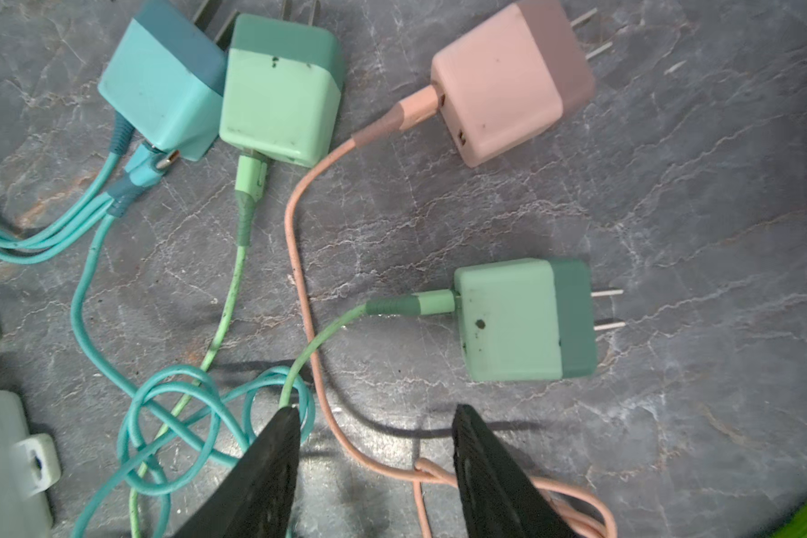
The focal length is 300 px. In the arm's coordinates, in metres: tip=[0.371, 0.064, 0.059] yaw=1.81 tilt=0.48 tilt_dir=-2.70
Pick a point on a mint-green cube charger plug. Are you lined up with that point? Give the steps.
Mint-green cube charger plug: at (525, 303)
Where the gripper would land: (390, 372)
Offset right in the image ~ 0.052 m
Offset up in the image ~ 0.036 m
Image right, in the arm's axes = (cos(yaw), sin(yaw)) = (cos(1.81), sin(1.81)) = (-0.237, 0.972)
Image up, in the arm's axes = (-sin(yaw), cos(yaw)) = (-0.972, -0.237)
Move = offset right * image right + offset up * image up = 0.052 * (-0.237, 0.972) + 0.036 * (-0.972, -0.237) = (-0.047, 0.042) m
Goal = tip + move = (0.371, 0.064) + (-0.047, 0.042) = (0.324, 0.106) m
Length of the move = sqrt((-0.047)**2 + 0.042**2) = 0.063 m
Lined up (within 0.02 m)? 0.063 >= 0.02, so no
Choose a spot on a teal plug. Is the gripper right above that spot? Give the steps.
Teal plug: at (163, 77)
Where the gripper would land: (390, 372)
Offset right in the image ~ -0.090 m
Offset up in the image ~ 0.119 m
Image right, in the arm's axes = (cos(yaw), sin(yaw)) = (cos(1.81), sin(1.81)) = (-0.237, 0.972)
Image up, in the arm's axes = (-sin(yaw), cos(yaw)) = (-0.972, -0.237)
Move = offset right * image right + offset up * image up = -0.090 * (-0.237, 0.972) + 0.119 * (-0.972, -0.237) = (-0.094, -0.116) m
Goal = tip + move = (0.371, 0.064) + (-0.094, -0.116) = (0.277, -0.052) m
Length of the move = sqrt((-0.094)**2 + (-0.116)**2) = 0.149 m
Lined up (within 0.02 m)? 0.149 >= 0.02, so no
